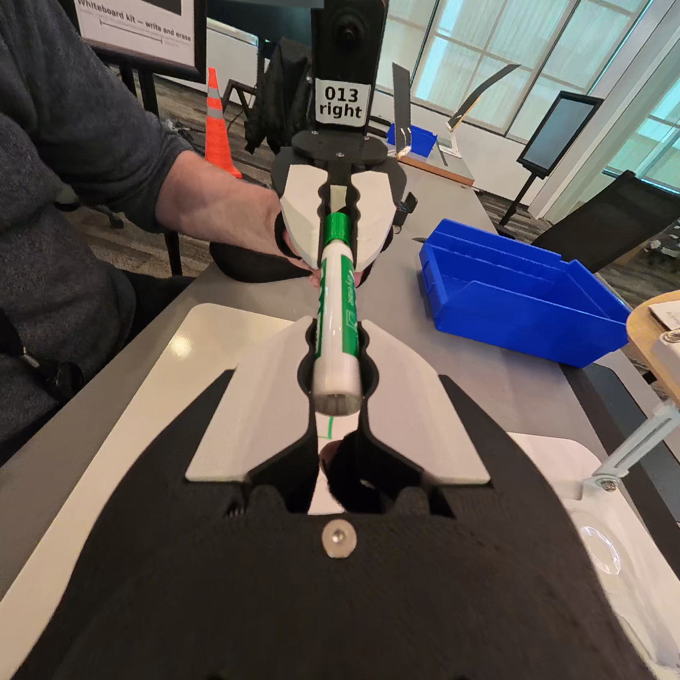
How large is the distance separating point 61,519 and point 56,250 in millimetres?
211

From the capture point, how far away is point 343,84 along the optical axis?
0.197 meters

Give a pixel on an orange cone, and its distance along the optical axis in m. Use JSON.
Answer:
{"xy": [217, 121], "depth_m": 2.308}

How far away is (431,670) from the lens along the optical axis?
0.037 meters

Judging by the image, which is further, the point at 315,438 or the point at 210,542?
the point at 315,438

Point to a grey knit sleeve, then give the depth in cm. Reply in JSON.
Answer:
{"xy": [73, 121], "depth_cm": 25.9}

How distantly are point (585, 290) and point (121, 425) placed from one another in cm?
70.7

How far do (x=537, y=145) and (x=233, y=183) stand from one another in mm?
1892

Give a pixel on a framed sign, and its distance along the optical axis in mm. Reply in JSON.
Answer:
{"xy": [136, 33], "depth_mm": 497}

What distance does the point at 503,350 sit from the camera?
46.1 centimetres

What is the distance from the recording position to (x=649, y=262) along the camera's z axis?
4.317 meters

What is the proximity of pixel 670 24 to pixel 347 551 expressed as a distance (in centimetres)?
592.1

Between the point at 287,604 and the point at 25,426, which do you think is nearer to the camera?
the point at 287,604

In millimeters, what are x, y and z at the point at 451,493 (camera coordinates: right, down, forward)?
(24, 33, 61)

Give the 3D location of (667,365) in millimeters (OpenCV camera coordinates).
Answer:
(246, 19, 214)

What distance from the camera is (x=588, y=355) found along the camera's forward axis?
45.1cm

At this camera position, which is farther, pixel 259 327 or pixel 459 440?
pixel 259 327

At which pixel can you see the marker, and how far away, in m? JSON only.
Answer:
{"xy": [336, 331], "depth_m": 0.108}

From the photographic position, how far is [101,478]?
0.687ft

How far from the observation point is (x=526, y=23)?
344.9 centimetres

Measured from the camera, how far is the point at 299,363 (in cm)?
9.7
